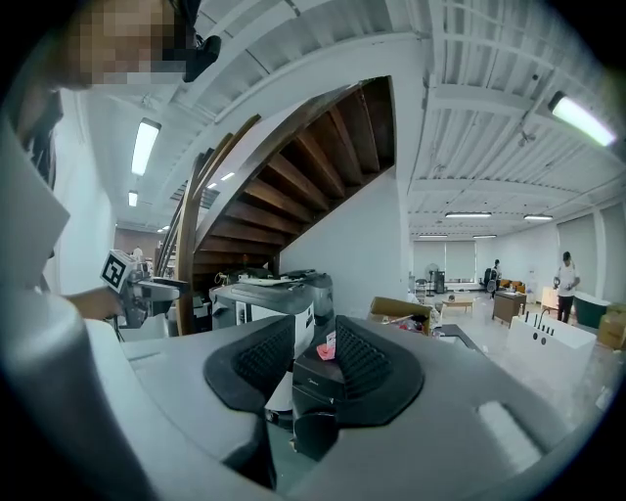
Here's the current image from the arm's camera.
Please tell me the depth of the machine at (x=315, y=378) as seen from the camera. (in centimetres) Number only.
46.2
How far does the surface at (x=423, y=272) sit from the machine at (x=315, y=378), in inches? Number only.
253.8
